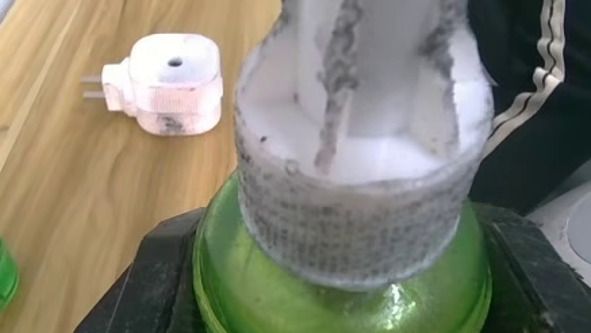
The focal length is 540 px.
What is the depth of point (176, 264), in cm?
6.9
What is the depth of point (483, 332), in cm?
7.4
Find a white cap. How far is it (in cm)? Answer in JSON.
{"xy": [363, 64], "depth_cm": 5.1}
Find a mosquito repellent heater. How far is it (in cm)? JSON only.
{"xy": [169, 84], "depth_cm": 31.5}
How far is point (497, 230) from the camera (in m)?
0.074
